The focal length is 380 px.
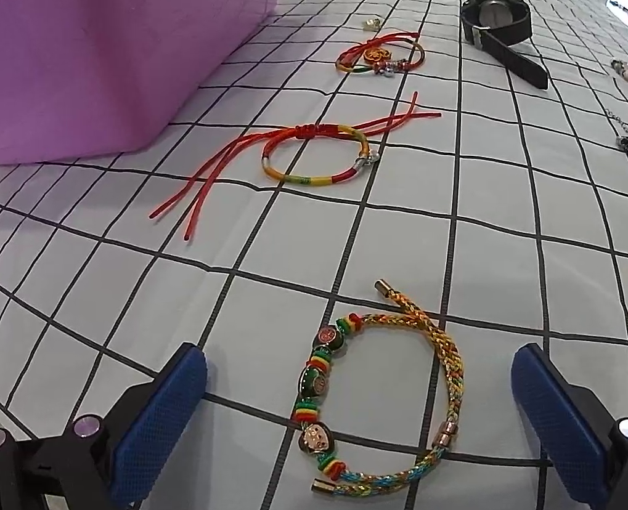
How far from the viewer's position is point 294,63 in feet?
0.860

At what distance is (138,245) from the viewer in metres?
0.158

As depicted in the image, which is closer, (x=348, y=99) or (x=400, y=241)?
(x=400, y=241)

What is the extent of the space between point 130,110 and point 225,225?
0.094m

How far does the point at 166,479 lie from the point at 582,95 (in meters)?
0.345

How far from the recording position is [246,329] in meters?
0.128

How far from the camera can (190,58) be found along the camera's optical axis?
217mm

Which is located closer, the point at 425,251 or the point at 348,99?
the point at 425,251

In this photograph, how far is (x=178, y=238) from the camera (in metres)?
0.158

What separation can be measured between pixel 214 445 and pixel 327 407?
0.038 metres

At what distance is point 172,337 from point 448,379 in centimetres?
9.5

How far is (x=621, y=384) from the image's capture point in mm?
96

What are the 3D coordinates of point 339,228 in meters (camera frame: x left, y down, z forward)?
(-0.010, -0.011, 0.153)

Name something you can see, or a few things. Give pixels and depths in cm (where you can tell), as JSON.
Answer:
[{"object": "beaded braided bracelet", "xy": [384, 404]}, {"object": "black watch", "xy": [501, 22], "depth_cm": 27.6}, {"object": "desk", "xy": [514, 213], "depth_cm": 15.0}, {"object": "red string bracelet", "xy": [317, 154]}]

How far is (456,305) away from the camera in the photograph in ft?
0.414

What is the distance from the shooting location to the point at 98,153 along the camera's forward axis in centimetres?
20.5

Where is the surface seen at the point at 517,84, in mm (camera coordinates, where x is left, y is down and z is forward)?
(-147, -127, 230)

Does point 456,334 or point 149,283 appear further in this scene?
point 149,283
